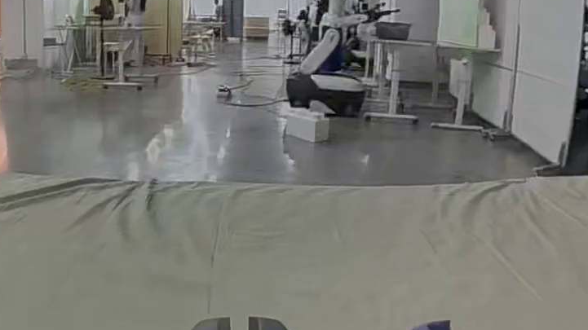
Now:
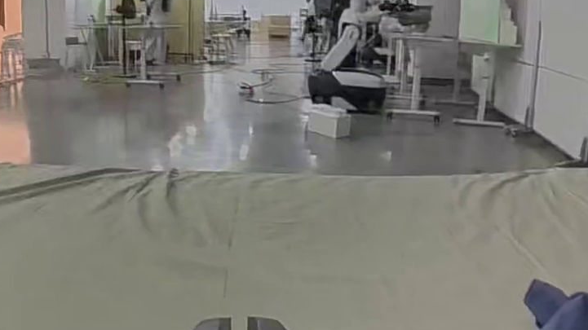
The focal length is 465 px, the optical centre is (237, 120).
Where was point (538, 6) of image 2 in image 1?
[517, 11]
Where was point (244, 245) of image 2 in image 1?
[227, 258]
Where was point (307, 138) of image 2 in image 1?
[286, 141]
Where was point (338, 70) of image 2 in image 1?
[316, 73]
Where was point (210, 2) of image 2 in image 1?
[188, 3]
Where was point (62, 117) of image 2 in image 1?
[39, 120]
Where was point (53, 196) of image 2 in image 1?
[33, 207]
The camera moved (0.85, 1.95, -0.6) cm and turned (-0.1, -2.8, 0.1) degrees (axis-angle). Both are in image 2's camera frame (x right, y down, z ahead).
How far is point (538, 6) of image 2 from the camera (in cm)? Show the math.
In image 1: (517, 11)
Lens distortion: too large to triangulate
Depth by eye: about 306.8 cm
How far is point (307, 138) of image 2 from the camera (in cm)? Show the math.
In image 1: (286, 141)
Lens distortion: small
Without the rotation = (286, 141) rotated by (0.1, 2.8, -0.1) degrees = (309, 140)
Shift in x = 309 - 307 = 2 px, too small to triangulate
Depth by eye: about 332.1 cm
